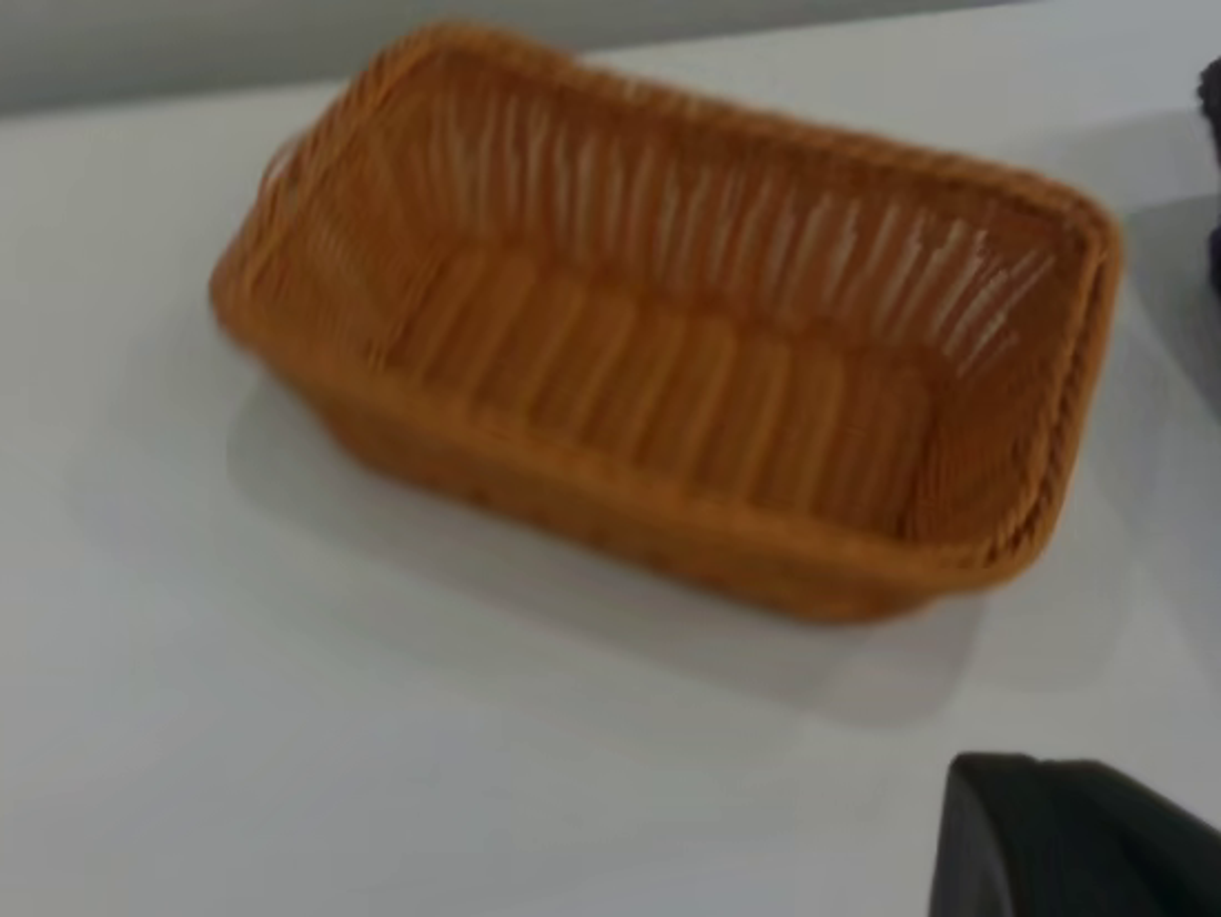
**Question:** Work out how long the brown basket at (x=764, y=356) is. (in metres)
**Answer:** 0.299

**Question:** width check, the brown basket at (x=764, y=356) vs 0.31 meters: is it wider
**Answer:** No

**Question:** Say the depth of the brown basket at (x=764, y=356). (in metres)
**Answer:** 0.573

